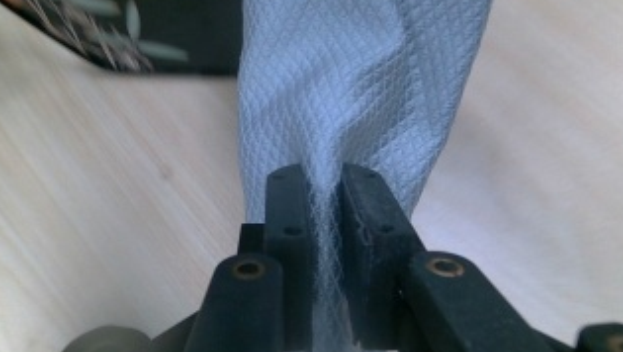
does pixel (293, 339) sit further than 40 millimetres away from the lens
Yep.
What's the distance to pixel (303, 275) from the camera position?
79 millimetres.
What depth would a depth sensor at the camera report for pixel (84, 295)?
165 millimetres.
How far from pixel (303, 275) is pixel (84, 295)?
127 millimetres.
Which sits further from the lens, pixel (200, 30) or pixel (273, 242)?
Pixel (200, 30).
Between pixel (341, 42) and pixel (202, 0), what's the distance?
76 millimetres.
